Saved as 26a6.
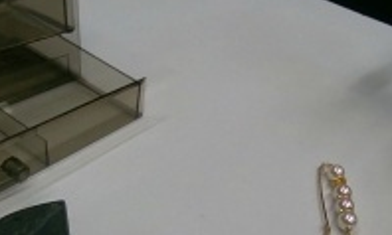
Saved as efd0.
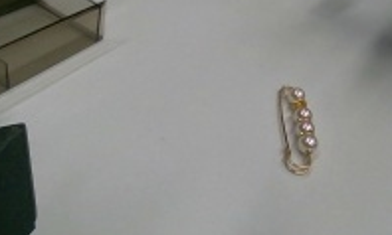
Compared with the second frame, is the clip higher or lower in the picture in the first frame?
lower
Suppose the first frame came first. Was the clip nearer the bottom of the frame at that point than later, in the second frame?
yes
